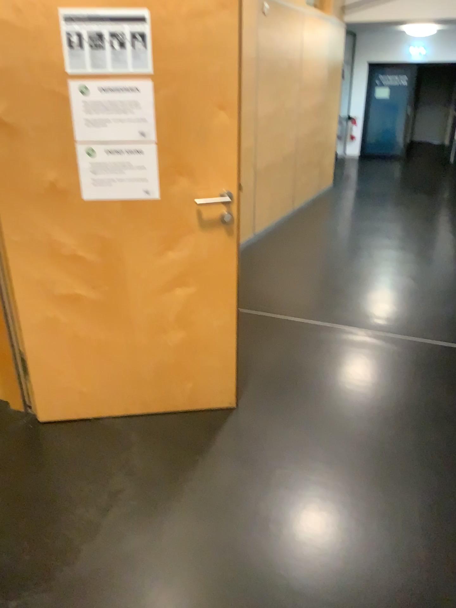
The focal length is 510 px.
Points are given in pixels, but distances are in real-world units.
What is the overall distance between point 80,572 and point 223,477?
62 cm

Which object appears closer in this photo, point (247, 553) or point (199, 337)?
point (247, 553)

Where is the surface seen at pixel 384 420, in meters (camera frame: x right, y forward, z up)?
(0.73, 2.33, -0.57)

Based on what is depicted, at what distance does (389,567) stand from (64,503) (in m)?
1.17

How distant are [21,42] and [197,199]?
807 millimetres

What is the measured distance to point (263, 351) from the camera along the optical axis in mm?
2895

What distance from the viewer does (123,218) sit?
6.61 ft

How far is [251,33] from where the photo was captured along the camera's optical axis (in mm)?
4512

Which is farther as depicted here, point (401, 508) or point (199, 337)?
point (199, 337)

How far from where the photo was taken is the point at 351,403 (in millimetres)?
2443

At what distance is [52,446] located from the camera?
218 cm

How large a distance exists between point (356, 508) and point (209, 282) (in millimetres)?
1057

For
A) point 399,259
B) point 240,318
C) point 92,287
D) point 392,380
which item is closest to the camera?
point 92,287

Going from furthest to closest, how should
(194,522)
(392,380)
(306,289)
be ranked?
1. (306,289)
2. (392,380)
3. (194,522)

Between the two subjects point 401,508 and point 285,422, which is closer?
point 401,508

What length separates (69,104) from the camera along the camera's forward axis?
1.81m

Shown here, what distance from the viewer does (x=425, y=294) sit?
3676mm

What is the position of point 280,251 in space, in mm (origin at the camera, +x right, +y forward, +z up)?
(486, 4609, 416)

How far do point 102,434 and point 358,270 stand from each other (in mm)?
2656

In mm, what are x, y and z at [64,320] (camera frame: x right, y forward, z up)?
(-703, 2180, -100)

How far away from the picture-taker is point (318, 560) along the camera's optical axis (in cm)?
167

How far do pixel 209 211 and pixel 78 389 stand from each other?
3.38 feet

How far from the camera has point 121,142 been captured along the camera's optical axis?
6.19 ft
